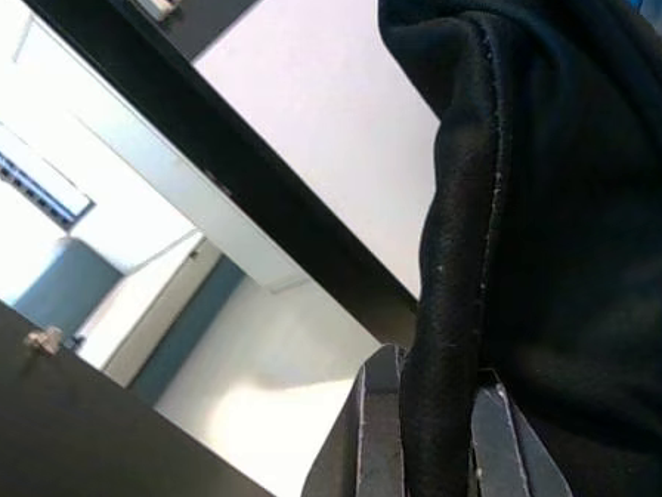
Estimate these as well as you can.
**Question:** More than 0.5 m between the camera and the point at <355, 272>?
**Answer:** yes

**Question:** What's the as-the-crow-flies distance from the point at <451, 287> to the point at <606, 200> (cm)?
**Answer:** ~5.2 cm

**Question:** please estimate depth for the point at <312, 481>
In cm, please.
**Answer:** ~7.0 cm

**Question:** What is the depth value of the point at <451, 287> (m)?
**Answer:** ~0.078 m

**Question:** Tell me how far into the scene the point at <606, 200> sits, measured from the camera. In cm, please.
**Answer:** ~11.1 cm

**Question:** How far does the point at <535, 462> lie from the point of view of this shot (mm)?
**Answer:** ~68 mm

